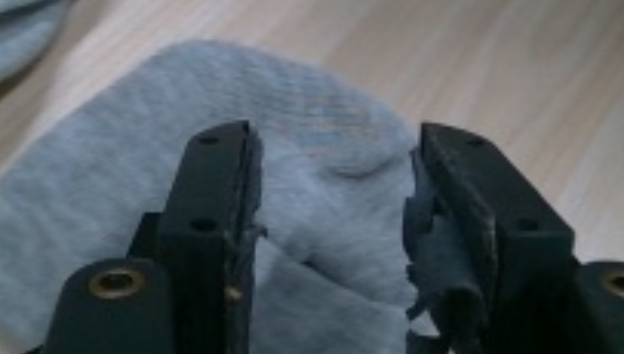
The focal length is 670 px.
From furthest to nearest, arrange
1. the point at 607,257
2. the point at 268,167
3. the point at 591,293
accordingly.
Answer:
the point at 607,257, the point at 268,167, the point at 591,293

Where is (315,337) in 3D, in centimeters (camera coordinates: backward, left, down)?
(-12.0, 0.0, 2.8)

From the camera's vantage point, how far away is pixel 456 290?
77mm

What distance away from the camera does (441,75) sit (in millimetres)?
174

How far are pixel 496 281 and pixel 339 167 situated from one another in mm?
68

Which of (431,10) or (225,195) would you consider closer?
(225,195)

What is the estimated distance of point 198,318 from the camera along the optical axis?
0.247 feet

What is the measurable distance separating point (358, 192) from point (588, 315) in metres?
0.075

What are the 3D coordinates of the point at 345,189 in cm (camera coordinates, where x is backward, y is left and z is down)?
(-13.8, -0.7, 0.2)

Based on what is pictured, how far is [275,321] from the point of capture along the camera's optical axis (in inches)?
4.76

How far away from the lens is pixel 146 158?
125 millimetres

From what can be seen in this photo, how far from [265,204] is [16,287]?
0.159 feet

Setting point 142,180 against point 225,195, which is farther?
point 142,180

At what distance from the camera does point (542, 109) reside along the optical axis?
0.175 m

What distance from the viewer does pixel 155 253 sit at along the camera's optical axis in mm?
81

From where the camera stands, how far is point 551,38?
0.620 ft

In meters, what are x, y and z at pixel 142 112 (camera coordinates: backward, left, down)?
(-0.128, 0.033, -0.013)

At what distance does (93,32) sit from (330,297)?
8.9 cm

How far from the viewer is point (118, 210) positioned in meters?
0.120

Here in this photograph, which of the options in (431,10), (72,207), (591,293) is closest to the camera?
(591,293)

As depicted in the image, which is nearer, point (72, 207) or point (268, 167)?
point (72, 207)

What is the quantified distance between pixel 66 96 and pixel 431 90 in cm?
9.0
